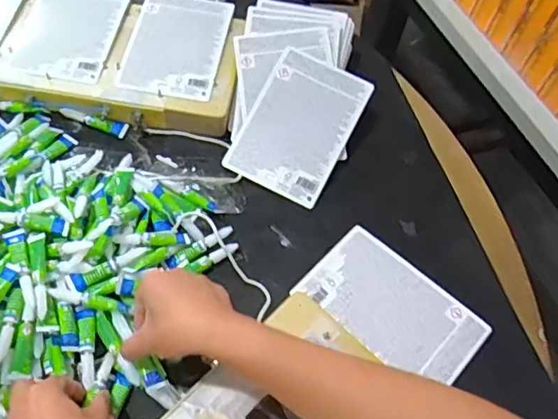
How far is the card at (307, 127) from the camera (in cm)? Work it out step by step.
Endpoints: (329, 65), (267, 189)
Real span ≈ 16.2 cm
Span in pixels = √((329 - 267)² + (189 - 65)²) = 139 px
Focal length ≈ 530 px
Depth = focal length × real span / span in pixels = 530 × 16.2 / 139 = 61.8 cm
